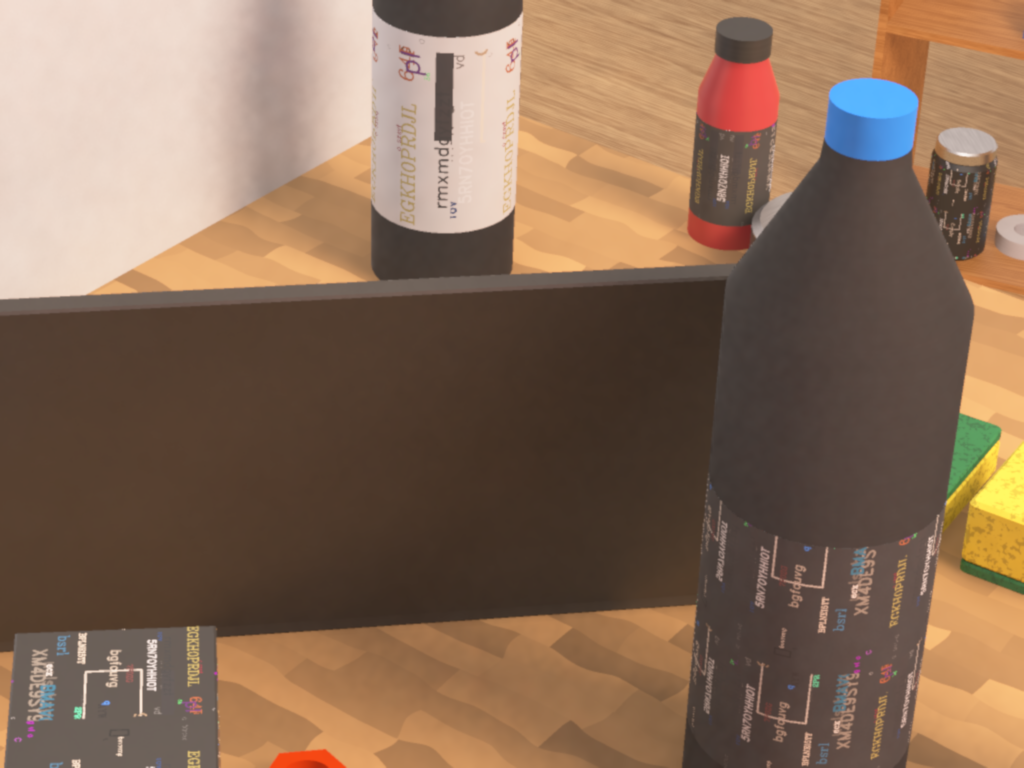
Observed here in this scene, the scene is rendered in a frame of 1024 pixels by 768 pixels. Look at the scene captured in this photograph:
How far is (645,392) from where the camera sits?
103.2 cm

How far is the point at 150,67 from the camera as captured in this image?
1.337 metres

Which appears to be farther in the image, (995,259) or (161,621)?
(995,259)

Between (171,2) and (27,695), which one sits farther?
(171,2)

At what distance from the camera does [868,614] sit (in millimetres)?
949

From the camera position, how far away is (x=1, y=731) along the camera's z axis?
42.01 inches

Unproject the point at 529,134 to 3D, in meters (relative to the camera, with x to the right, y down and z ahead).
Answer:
(0.010, -0.146, 1.528)

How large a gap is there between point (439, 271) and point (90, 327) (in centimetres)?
41.8

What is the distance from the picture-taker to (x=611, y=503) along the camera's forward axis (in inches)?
42.77

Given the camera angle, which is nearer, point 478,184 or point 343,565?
point 343,565

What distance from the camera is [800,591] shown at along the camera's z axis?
3.093 ft

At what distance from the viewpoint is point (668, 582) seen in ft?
3.731

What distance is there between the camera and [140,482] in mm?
1033

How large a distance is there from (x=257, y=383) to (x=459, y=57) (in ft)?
1.131

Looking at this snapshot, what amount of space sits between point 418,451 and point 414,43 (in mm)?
317

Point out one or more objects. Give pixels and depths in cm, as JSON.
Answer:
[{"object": "bottle", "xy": [829, 459], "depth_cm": 91.1}]

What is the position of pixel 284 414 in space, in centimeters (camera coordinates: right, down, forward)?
(-8.8, 1.2, 101.2)

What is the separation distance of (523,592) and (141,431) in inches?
8.00
